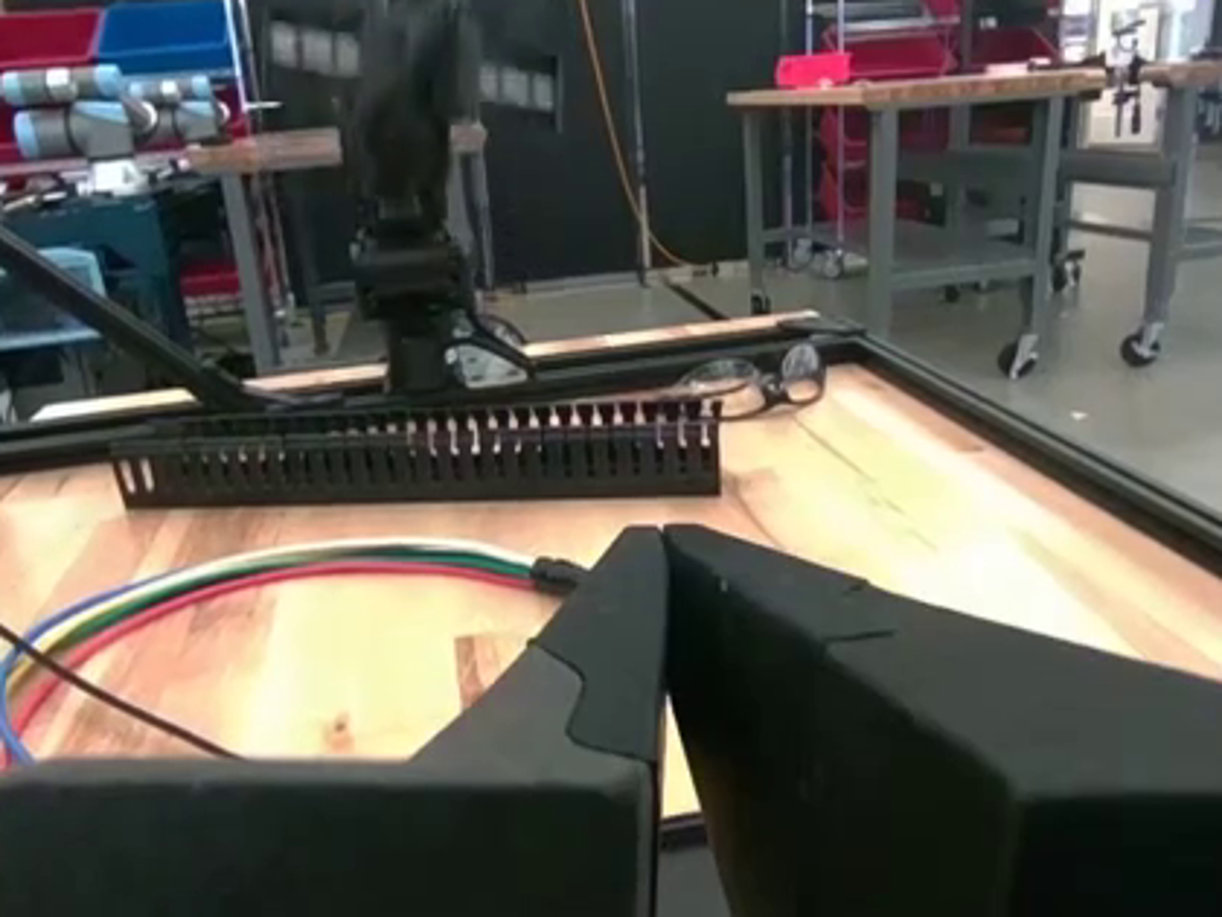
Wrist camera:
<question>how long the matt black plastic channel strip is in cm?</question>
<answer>40.3</answer>
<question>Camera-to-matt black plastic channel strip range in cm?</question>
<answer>58.8</answer>
